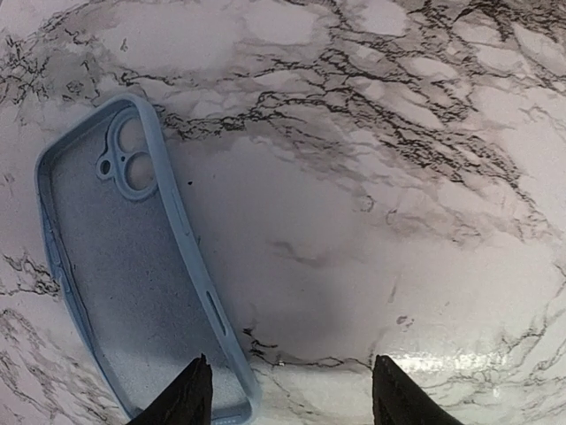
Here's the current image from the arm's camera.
1. my fingertips and the empty light-blue phone case at <133, 266>: how far apart, in millimeters? Roughly is fine.
80 mm
